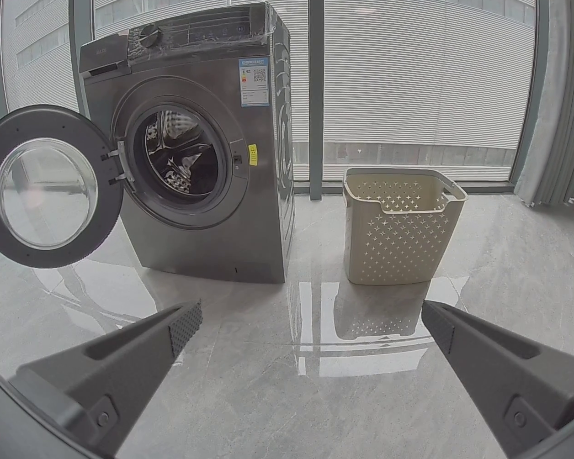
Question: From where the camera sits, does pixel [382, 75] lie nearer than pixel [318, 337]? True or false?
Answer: false

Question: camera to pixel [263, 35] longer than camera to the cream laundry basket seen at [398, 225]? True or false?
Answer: false

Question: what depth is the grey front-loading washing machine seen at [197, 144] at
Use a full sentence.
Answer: The distance between the lens and the grey front-loading washing machine seen at [197, 144] is 640 mm.

